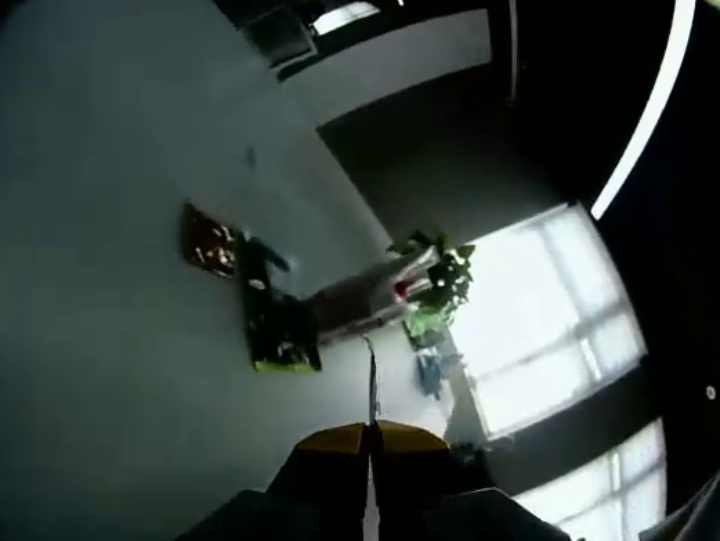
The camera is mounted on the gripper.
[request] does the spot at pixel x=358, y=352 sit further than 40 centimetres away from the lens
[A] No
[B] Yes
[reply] B
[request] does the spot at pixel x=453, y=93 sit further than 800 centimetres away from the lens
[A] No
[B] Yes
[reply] A
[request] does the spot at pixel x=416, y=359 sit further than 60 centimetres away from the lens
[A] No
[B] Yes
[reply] B
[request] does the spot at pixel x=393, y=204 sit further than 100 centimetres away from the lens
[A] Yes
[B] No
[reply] A
